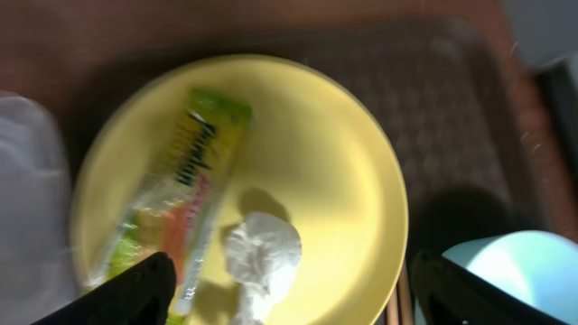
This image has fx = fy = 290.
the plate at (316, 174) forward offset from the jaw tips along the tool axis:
100 mm
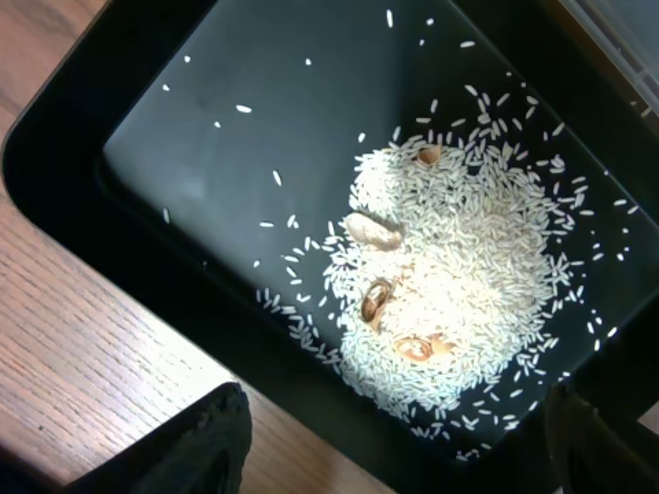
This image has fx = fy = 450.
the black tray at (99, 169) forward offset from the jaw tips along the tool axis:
123 mm
